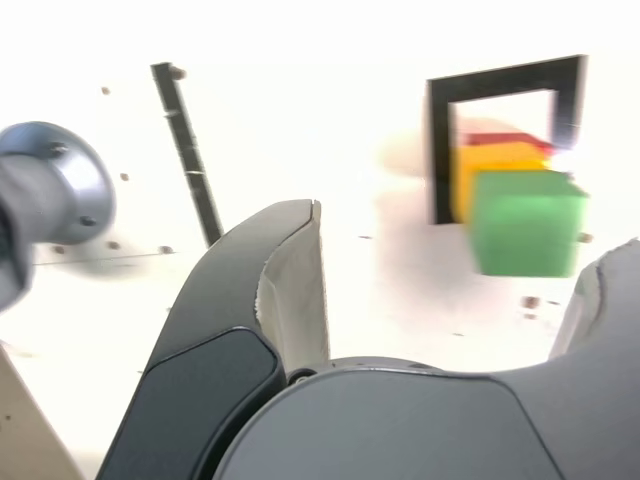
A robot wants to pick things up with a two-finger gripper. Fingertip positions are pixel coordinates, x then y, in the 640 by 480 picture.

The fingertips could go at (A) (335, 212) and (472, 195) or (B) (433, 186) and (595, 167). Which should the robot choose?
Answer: B

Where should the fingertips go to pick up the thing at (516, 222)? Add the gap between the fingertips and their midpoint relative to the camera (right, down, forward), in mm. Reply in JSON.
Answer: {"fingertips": [[458, 276], [574, 141]], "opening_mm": 86, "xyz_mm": [100, -13, 199]}

